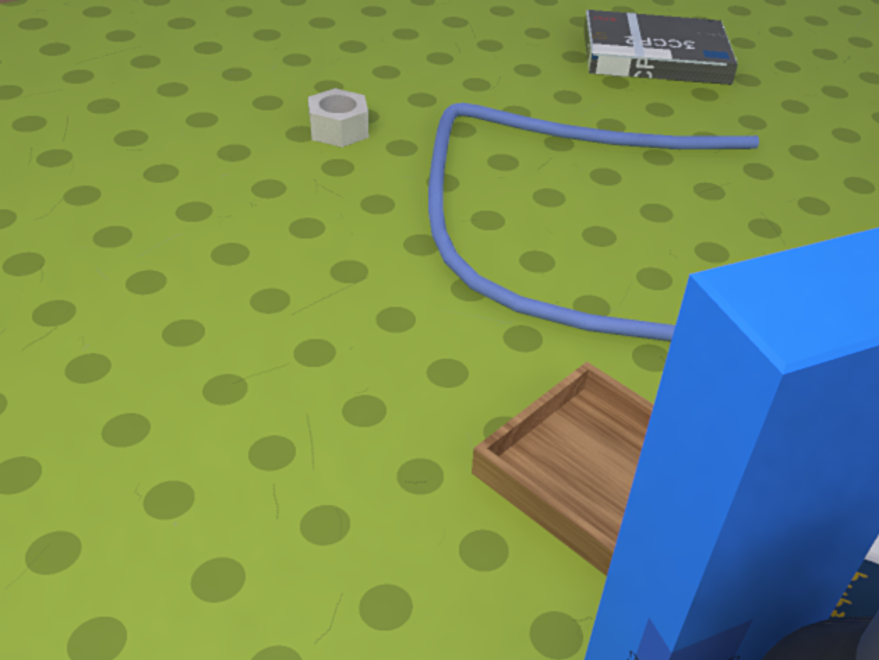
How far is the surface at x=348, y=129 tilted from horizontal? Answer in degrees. Approx. 90 deg.
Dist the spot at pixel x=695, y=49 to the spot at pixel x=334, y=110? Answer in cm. Approx. 19.7 cm.
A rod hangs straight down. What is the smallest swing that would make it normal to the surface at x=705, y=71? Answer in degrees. Approx. 90 deg.
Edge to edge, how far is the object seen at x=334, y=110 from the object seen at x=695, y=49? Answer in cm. Approx. 12.8 cm.
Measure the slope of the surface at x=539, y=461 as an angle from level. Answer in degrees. Approx. 0 deg.
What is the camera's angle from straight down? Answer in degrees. Approx. 49 deg.
